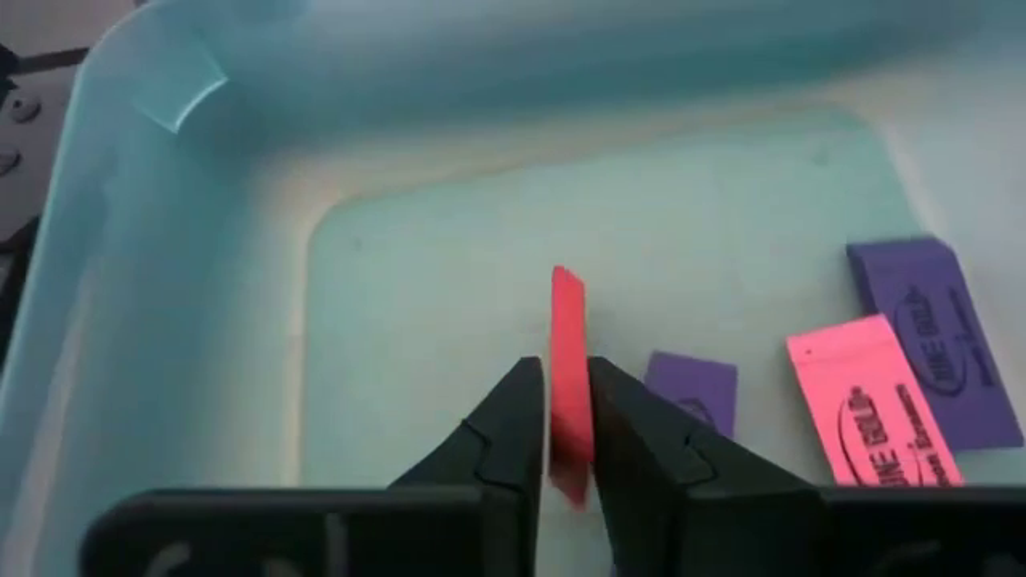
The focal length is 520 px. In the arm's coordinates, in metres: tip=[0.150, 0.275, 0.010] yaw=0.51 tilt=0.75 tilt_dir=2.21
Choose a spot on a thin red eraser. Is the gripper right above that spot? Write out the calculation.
Thin red eraser: pixel (569, 369)
Spot straight below the gripper: (564, 383)
Error right in the image: about 0.001 m
Error up in the image: about 0.000 m
Image right, in the arm's axes = (cos(yaw), sin(yaw)) = (cos(0.51), sin(0.51)) = (0.873, 0.488)
Image up, in the arm's axes = (-sin(yaw), cos(yaw)) = (-0.488, 0.873)
Move = error right * image right + error up * image up = 0.001 * (0.873, 0.488) + 0.000 * (-0.488, 0.873) = (0.001, 0.000) m
New position = tip + move = (0.150, 0.275) + (0.001, 0.000) = (0.151, 0.275) m
Length of the move = sqrt(0.001^2 + 0.000^2) = 0.001 m
Lined up (within 0.02 m)? 0.001 < 0.02, so yes
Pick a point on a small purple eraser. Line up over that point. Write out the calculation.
Small purple eraser: pixel (693, 393)
Spot straight below the gripper: (564, 383)
Error right in the image: about 0.027 m
Error up in the image: about 0.000 m
Image right, in the arm's axes = (cos(yaw), sin(yaw)) = (cos(0.51), sin(0.51)) = (0.873, 0.488)
Image up, in the arm's axes = (-sin(yaw), cos(yaw)) = (-0.488, 0.873)
Move = error right * image right + error up * image up = 0.027 * (0.873, 0.488) + 0.000 * (-0.488, 0.873) = (0.024, 0.013) m
New position = tip + move = (0.150, 0.275) + (0.024, 0.013) = (0.174, 0.288) m
Length of the move = sqrt(0.024^2 + 0.013^2) = 0.027 m
Lined up already (within 0.02 m)? 0.027 >= 0.02, so no
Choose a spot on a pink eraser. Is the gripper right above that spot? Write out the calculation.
Pink eraser: pixel (864, 420)
Spot straight below the gripper: (564, 383)
Error right in the image: about 0.061 m
Error up in the image: about -0.008 m
Image right, in the arm's axes = (cos(yaw), sin(yaw)) = (cos(0.51), sin(0.51)) = (0.873, 0.488)
Image up, in the arm's axes = (-sin(yaw), cos(yaw)) = (-0.488, 0.873)
Move = error right * image right + error up * image up = 0.061 * (0.873, 0.488) + (-0.008) * (-0.488, 0.873) = (0.057, 0.023) m
New position = tip + move = (0.150, 0.275) + (0.057, 0.023) = (0.207, 0.298) m
Length of the move = sqrt(0.057^2 + 0.023^2) = 0.061 m
Lined up (within 0.02 m)? 0.061 >= 0.02, so no
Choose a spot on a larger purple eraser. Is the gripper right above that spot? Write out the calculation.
Larger purple eraser: pixel (933, 327)
Spot straight below the gripper: (564, 383)
Error right in the image: about 0.080 m
Error up in the image: about 0.012 m
Image right, in the arm's axes = (cos(yaw), sin(yaw)) = (cos(0.51), sin(0.51)) = (0.873, 0.488)
Image up, in the arm's axes = (-sin(yaw), cos(yaw)) = (-0.488, 0.873)
Move = error right * image right + error up * image up = 0.080 * (0.873, 0.488) + 0.012 * (-0.488, 0.873) = (0.064, 0.050) m
New position = tip + move = (0.150, 0.275) + (0.064, 0.050) = (0.214, 0.325) m
Length of the move = sqrt(0.064^2 + 0.050^2) = 0.081 m
Lined up (within 0.02 m)? 0.081 >= 0.02, so no
